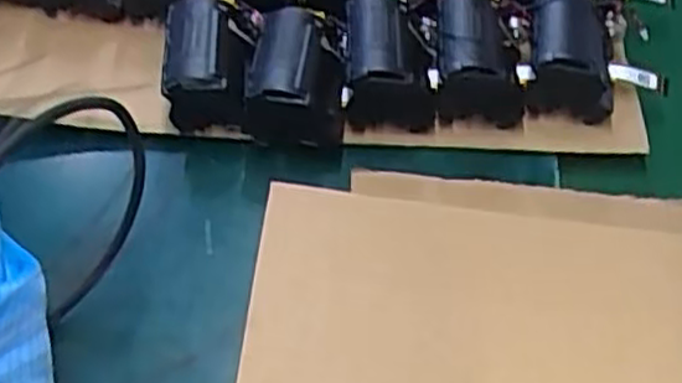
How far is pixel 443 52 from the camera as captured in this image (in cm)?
47.7

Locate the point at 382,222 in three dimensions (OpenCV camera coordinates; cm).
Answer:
(1.8, 1.3, 37.4)

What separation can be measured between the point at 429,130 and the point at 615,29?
0.382 feet

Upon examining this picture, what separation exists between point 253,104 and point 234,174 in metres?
0.040

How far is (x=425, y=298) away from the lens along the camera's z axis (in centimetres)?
36.2

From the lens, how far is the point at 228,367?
37.9 centimetres

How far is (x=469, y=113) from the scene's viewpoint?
1.596 ft

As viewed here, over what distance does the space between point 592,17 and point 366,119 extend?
0.137 m

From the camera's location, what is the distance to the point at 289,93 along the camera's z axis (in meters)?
0.436

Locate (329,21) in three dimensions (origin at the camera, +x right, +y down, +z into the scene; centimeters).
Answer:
(-0.7, -9.6, 49.5)

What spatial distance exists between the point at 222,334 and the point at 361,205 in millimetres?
86

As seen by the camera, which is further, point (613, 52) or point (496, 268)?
point (613, 52)

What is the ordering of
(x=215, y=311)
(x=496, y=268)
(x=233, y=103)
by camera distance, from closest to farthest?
(x=496, y=268), (x=215, y=311), (x=233, y=103)

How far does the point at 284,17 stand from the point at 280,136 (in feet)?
0.213

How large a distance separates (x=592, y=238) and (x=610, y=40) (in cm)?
16.7

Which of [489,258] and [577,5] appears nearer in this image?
[489,258]

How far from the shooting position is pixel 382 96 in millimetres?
470

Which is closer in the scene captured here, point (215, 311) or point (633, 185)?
point (215, 311)

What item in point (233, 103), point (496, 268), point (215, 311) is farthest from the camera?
point (233, 103)

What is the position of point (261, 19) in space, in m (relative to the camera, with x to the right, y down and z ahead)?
(-0.044, -0.094, 0.481)

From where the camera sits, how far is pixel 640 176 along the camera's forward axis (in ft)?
1.509

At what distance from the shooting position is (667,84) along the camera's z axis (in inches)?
19.03

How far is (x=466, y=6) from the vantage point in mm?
489
